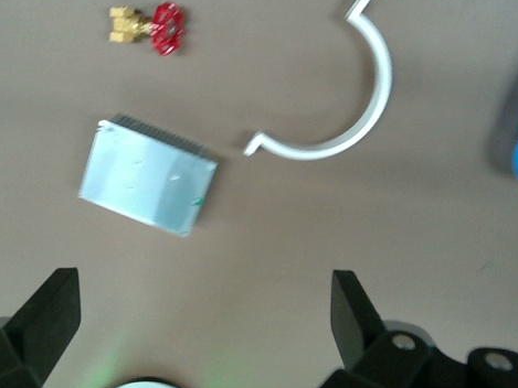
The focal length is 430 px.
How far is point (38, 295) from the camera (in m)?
0.128
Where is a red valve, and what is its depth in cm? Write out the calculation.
Location: (168, 19)
Edge pixels: (167, 2), (167, 54)
Apparent size = 54 − 2 = 52 px
Physical size ≈ 5.0 cm
Distance = focal length × physical size / apparent size = 430 × 5.0 / 52 = 41.3 cm
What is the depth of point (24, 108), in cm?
49.4
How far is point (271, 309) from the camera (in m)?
0.550
